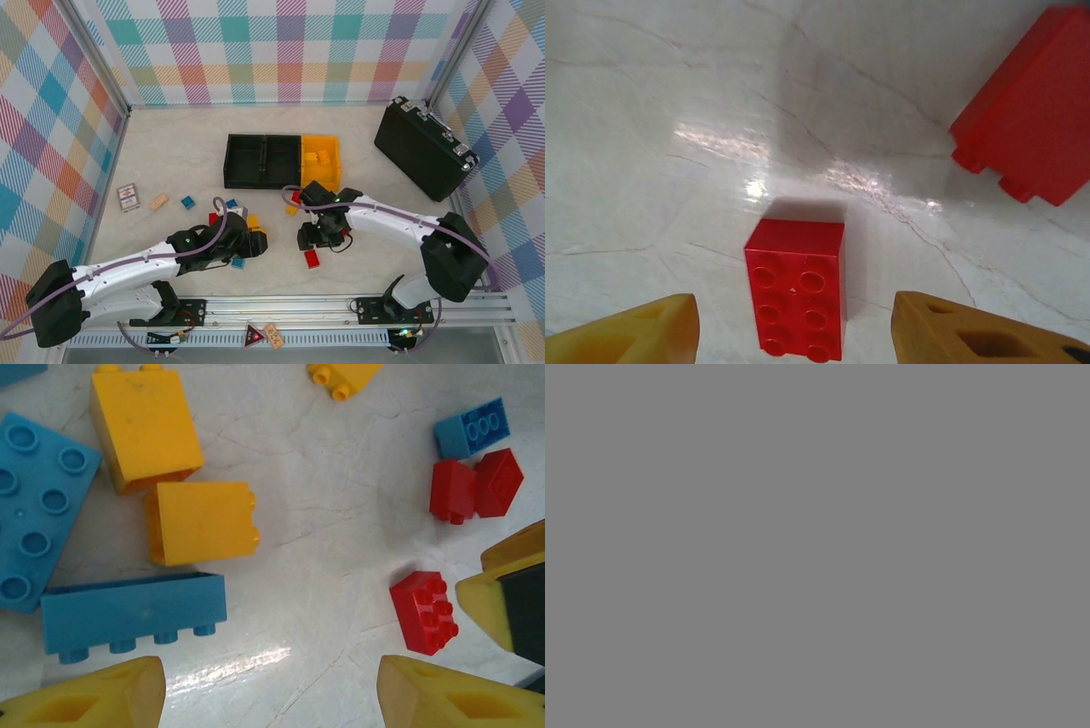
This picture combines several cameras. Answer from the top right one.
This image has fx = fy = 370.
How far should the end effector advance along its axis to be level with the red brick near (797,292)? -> 25 mm
